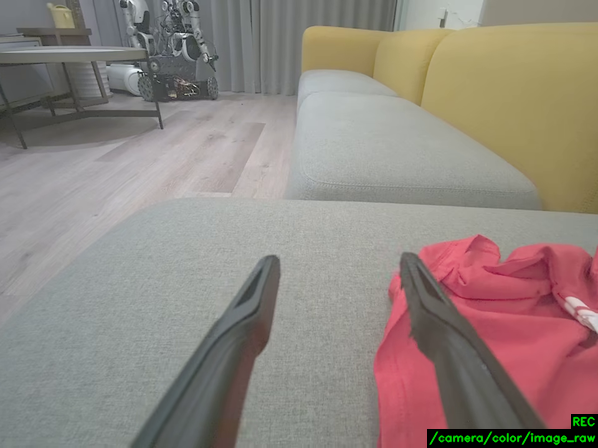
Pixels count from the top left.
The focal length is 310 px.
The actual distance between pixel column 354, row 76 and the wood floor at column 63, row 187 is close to 1.91 m.
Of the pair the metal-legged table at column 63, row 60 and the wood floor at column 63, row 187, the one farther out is the metal-legged table.
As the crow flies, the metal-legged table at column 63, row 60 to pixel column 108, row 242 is 1.79 m.
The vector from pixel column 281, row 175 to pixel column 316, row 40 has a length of 1.74 m.
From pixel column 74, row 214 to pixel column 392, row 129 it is 1.14 m.
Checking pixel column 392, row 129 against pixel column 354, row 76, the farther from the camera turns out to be pixel column 354, row 76.
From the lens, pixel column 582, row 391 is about 0.16 m away.
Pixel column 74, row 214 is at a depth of 1.17 m.
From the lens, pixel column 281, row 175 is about 1.53 m away.
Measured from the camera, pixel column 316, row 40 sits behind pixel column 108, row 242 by 2.26 m.
